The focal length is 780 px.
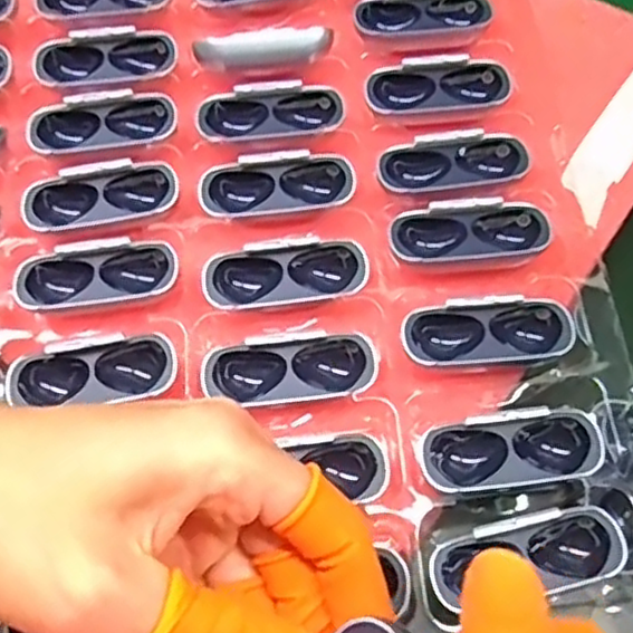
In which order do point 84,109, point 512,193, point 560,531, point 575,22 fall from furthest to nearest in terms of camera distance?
point 575,22, point 84,109, point 512,193, point 560,531

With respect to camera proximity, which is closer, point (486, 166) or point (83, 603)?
point (83, 603)

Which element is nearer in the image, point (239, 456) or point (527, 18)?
point (239, 456)

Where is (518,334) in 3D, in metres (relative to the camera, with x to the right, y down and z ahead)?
(0.073, 0.006, 0.282)

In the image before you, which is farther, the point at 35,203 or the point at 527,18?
the point at 527,18

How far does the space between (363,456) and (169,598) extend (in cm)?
10.9

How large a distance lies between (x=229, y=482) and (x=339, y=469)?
0.297ft

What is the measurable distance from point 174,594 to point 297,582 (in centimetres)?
4.3

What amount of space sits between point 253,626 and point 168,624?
0.063 feet

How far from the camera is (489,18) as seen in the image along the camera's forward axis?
1.126 feet

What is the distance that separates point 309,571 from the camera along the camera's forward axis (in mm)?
198

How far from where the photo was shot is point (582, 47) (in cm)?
35.5

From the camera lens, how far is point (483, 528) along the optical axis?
9.59 inches

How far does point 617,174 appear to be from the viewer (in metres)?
0.321

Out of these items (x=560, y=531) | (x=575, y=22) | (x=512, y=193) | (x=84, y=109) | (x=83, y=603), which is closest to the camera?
(x=83, y=603)

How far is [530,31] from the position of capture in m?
0.348

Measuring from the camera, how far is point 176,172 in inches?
12.31

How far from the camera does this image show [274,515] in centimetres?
18.3

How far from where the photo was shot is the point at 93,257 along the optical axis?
11.65 inches

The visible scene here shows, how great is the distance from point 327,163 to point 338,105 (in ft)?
0.101

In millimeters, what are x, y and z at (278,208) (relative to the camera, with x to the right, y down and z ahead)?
(-15, -42, 306)

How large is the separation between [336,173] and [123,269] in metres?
0.092

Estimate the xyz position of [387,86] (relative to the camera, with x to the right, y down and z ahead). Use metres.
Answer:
(0.030, -0.097, 0.330)
